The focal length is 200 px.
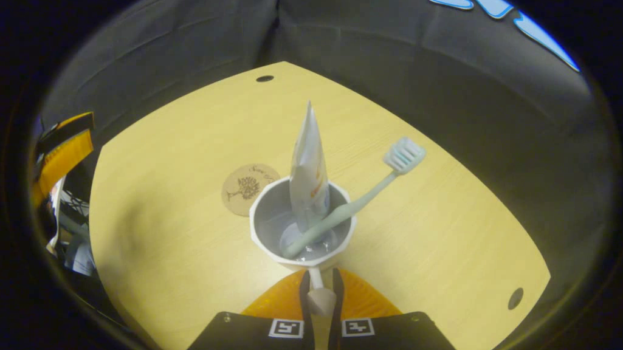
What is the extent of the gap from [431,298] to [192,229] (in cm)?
33.9

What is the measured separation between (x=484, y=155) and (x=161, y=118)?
800mm

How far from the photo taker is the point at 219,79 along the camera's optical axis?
34.65 inches

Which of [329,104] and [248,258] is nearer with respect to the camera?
[248,258]

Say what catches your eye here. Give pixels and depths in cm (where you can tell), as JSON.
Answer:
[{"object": "white cup", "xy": [301, 226]}, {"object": "light wooden desktop", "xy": [175, 214], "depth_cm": 26.4}, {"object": "round cork coaster", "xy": [247, 181], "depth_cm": 29.9}, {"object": "pale green toothbrush", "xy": [359, 205]}, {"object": "toothpaste tube", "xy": [307, 172]}]

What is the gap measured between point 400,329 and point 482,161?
40.8 cm

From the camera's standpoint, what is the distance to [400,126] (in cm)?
37.0

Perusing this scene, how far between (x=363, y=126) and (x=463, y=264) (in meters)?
0.316

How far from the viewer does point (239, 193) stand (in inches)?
11.21

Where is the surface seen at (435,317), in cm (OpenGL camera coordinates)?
(14.7, -18.3, -14.0)

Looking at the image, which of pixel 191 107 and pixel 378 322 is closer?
pixel 378 322

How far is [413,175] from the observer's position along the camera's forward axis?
287mm

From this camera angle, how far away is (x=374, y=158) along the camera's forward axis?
1.029 ft

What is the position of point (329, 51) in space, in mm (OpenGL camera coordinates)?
(55, 465, -540)

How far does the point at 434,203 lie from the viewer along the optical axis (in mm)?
250

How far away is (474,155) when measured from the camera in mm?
310

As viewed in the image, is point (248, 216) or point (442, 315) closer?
point (442, 315)

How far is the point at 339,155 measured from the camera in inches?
12.55
